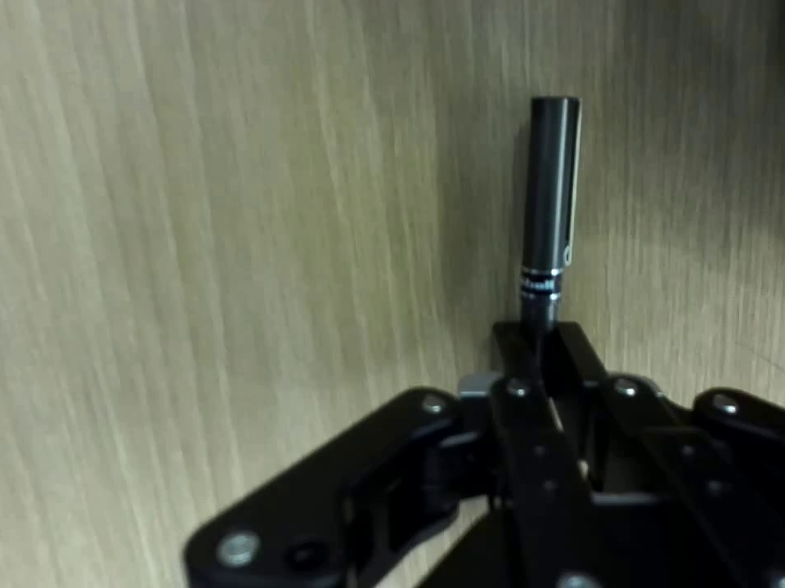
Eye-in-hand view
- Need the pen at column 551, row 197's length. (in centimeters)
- Somewhere around 6.3 cm.
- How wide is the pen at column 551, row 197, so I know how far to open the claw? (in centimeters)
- Somewhere near 1.2 cm.
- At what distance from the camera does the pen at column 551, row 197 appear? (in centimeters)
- Approximately 14.3 cm.
